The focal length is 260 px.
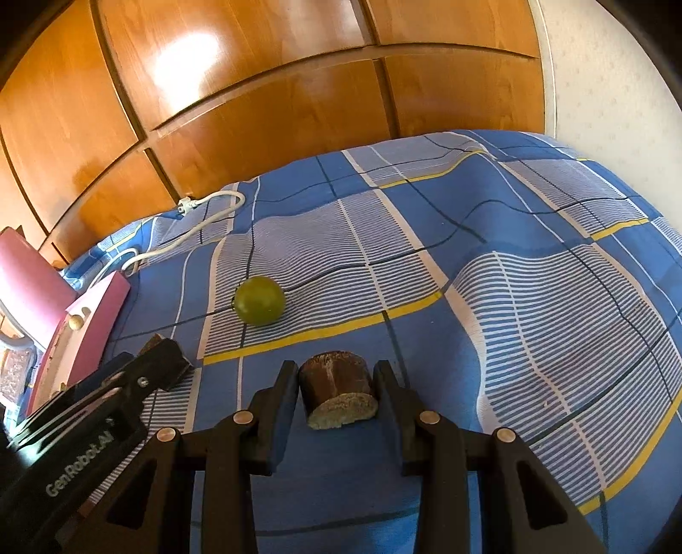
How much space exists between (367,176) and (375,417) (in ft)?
0.83

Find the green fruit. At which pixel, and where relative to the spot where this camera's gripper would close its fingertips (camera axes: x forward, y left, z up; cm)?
(258, 300), offset (2.6, 4.8, 3.4)

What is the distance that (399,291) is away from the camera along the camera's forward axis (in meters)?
0.16

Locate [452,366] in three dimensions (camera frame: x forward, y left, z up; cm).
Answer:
(10.9, -5.4, -3.2)

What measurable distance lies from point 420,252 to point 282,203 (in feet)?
0.56

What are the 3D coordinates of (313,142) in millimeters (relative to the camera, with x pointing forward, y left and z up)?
(359, 34, 241)

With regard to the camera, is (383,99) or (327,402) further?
(383,99)

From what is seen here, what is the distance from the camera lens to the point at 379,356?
133 millimetres

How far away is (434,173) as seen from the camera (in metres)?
0.25

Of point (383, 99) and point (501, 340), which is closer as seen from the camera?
point (501, 340)

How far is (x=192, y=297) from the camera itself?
212 millimetres

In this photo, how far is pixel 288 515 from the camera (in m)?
0.09

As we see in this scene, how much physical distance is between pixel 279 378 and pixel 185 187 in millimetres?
414

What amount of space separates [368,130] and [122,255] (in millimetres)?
478

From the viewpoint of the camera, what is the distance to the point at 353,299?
16.4cm

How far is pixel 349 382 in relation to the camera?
10.1 centimetres

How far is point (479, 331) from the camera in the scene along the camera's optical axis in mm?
114

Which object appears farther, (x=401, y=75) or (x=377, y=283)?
(x=401, y=75)

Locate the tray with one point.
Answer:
[92, 315]
